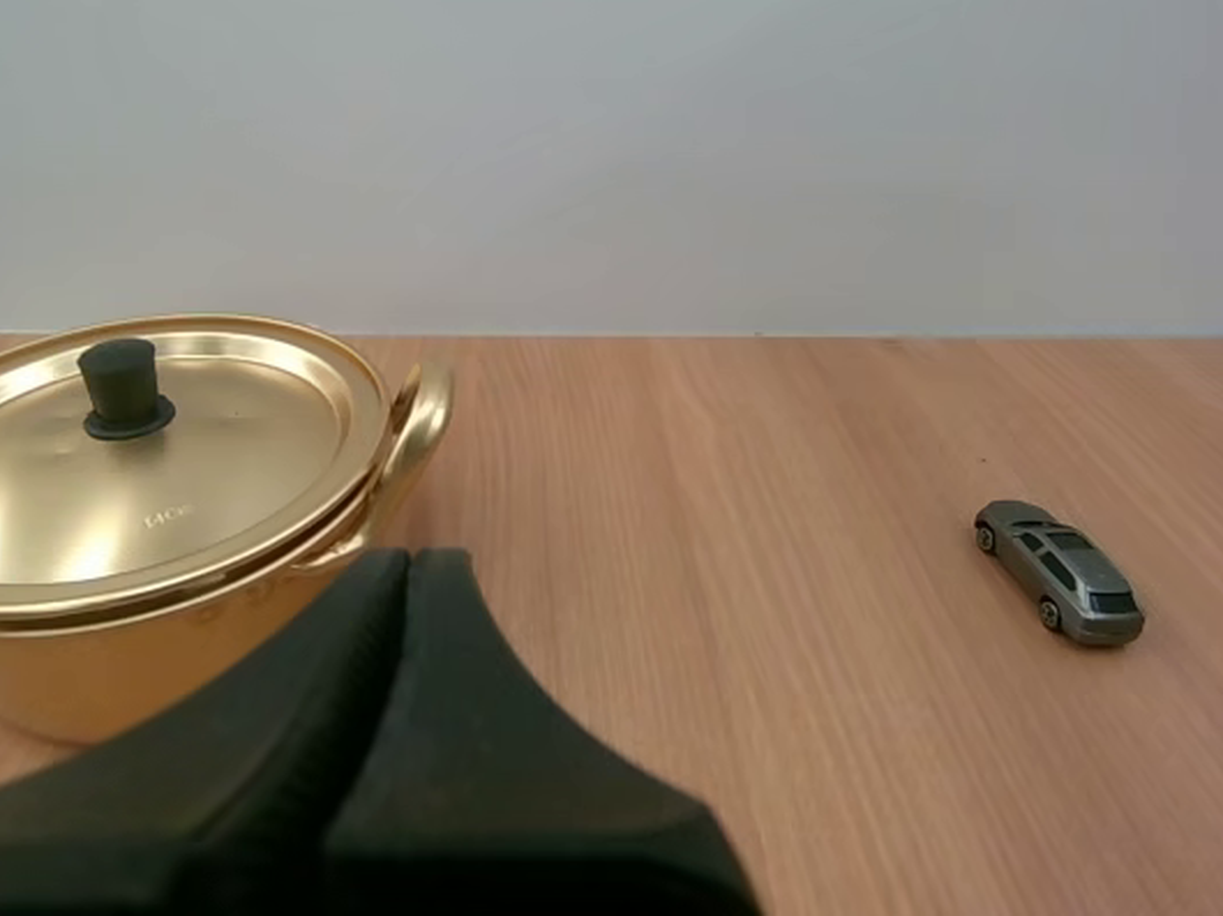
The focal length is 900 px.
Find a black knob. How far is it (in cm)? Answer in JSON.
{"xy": [123, 386], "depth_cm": 27.1}
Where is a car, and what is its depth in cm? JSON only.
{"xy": [1062, 575], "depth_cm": 30.3}
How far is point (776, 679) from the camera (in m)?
0.290
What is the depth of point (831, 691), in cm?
28.5
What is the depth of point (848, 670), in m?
0.293
